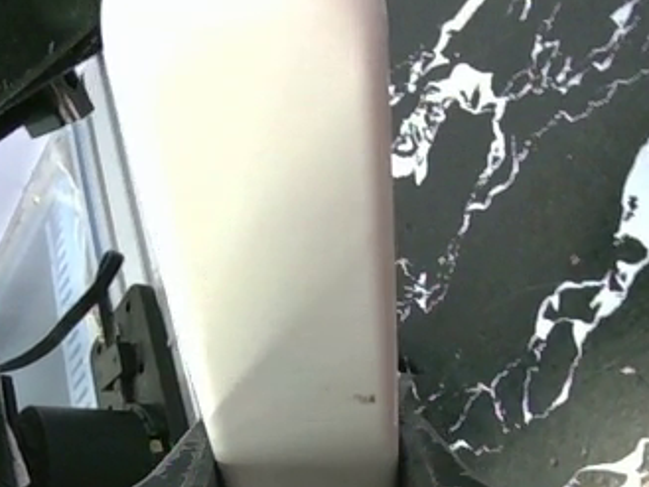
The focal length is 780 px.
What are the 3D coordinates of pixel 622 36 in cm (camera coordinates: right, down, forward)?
(8.3, -5.7, 22.1)

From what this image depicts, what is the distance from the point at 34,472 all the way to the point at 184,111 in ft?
0.93

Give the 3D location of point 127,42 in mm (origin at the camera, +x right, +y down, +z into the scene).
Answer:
(-18, -18, 72)

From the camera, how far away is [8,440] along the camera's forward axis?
0.982ft

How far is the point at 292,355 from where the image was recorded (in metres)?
0.10

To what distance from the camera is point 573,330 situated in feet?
0.70

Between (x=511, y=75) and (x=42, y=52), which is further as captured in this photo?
(x=511, y=75)

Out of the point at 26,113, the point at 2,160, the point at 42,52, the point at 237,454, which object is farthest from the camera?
the point at 2,160

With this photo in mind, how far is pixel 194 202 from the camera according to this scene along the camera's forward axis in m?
0.08

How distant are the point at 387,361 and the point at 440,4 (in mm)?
212

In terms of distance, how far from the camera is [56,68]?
0.534ft

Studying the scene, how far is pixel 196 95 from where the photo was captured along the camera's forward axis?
0.07 meters

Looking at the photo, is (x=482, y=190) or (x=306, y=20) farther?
(x=482, y=190)

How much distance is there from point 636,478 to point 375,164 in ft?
0.49

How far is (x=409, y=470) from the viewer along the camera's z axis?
4.60 inches

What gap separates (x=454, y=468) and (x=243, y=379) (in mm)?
35

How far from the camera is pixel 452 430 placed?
23.9cm

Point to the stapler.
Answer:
[251, 249]
